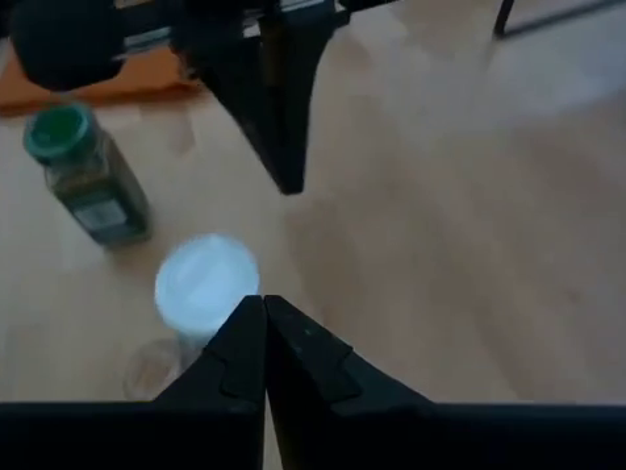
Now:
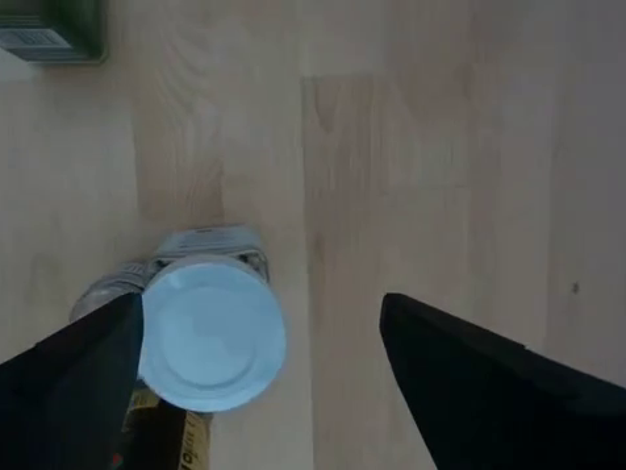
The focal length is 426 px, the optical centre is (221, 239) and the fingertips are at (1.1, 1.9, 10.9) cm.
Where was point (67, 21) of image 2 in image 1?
[122, 197]
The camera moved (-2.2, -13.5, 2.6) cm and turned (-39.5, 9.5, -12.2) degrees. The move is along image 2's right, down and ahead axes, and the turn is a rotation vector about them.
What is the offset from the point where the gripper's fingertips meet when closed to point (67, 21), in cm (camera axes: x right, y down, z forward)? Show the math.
Same point in image 1: (122, 197)
Lens distortion: small
Corrected for the turn = (122, 197) rotated by (39.5, -9.5, 12.2) degrees = (36, -255)
Disparity in y = -255 - 21 = -276 px
Pixels from centre = -255 - 239 = -494 px
Depth = (focal length × move down - pixels from centre × move ahead) / disparity = (426 × (-13.5) - (-494) × 2.6) / (-276) = (-5751 - (-1284.4)) / (-276) = -4466.6 / (-276) = 16.2 cm
Right of the camera = (x - centre x) × depth / focal length = (67 - 221) × 16.2 / 426 = -5.9 cm
Down from the camera = (y - centre y) × depth / focal length = (21 - 239) × 16.2 / 426 = -8.3 cm
Offset = (right, down, depth) - fingertips = (-5.9, -8.3, 16.2) - (1.1, 1.9, 10.9) = (-7.0, -10.2, 5.3) cm
If I closed now, would that point be between the fingertips? no
